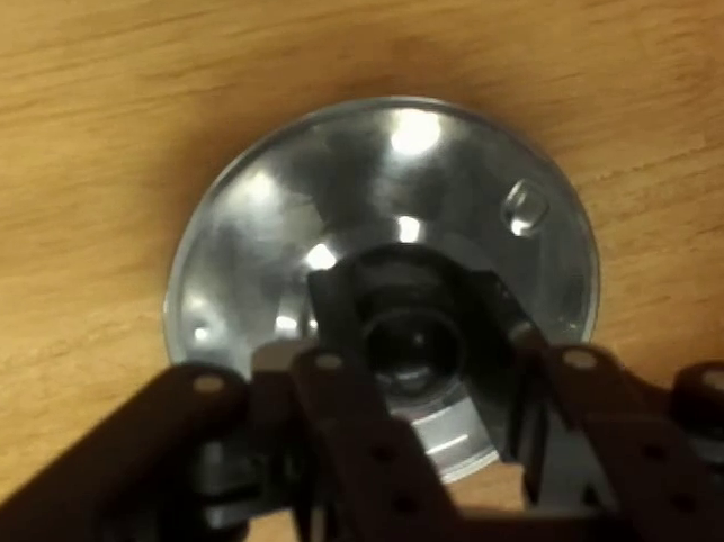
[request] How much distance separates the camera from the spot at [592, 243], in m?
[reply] 0.184 m
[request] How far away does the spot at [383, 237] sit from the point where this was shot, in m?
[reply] 0.167 m
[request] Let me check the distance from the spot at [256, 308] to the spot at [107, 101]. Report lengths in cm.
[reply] 5.5 cm
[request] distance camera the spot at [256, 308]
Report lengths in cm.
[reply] 17.0 cm
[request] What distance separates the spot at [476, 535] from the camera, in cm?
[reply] 9.0 cm
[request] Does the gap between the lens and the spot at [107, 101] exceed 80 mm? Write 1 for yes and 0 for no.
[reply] 1
